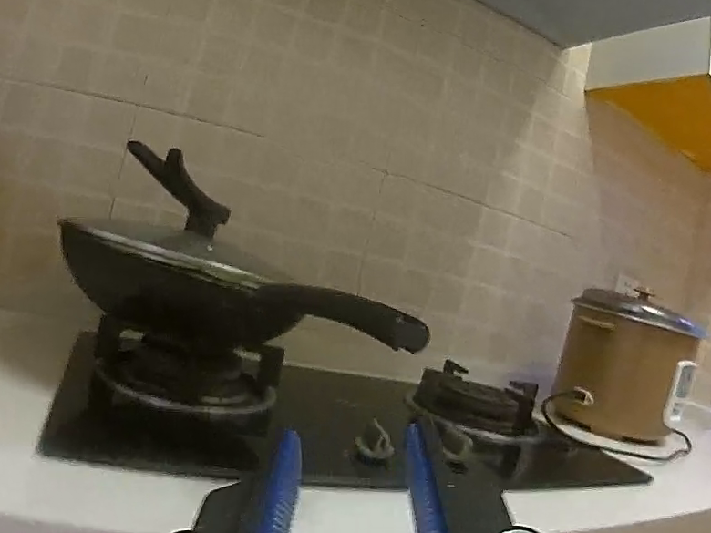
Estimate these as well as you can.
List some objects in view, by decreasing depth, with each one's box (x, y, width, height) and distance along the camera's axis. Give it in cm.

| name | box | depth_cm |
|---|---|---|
| brown electric pot | [551, 289, 153, 154] | 89.7 |
| black gas stove | [38, 319, 612, 171] | 53.5 |
| black frying pan | [59, 140, 370, 213] | 50.3 |

